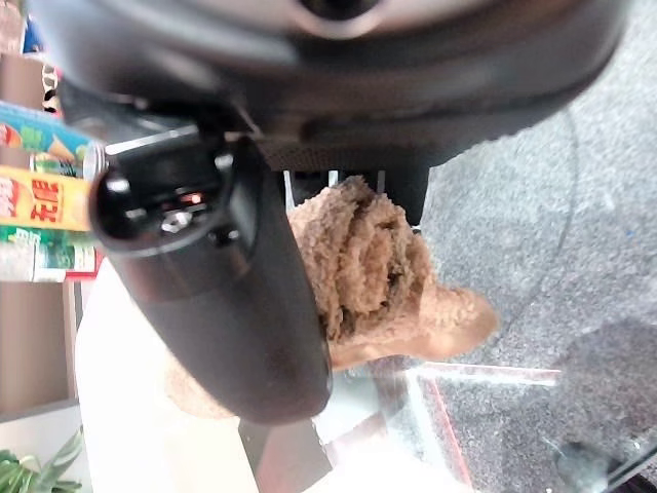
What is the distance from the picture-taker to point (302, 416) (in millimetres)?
89

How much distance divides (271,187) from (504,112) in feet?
0.147

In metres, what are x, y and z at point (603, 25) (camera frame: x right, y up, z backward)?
(0.042, 0.035, -0.045)

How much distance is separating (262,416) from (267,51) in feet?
0.282

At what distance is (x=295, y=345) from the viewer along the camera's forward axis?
0.074 meters

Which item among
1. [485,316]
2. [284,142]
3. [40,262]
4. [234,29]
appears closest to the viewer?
[234,29]

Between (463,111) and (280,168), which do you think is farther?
(280,168)

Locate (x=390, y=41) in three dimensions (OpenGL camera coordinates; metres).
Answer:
(0.009, 0.029, -0.042)

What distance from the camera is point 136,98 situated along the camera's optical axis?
0.049 m

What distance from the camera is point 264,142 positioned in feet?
0.200

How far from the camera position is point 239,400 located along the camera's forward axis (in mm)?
80

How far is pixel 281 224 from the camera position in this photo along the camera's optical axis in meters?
0.064

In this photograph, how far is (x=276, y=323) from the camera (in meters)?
0.067

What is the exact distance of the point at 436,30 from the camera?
4.1 centimetres

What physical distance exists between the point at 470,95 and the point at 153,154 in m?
0.053

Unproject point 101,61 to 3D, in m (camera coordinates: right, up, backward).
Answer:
(-0.033, 0.029, -0.045)

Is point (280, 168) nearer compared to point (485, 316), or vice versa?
point (280, 168)

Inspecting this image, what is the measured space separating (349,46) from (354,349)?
0.077m

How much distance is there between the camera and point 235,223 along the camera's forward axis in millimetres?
53

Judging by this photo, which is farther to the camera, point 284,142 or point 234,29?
point 284,142

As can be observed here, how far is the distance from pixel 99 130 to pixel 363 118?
0.045 m

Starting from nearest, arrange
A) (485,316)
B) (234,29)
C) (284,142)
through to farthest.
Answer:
(234,29)
(284,142)
(485,316)

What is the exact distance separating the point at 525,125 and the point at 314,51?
0.043m
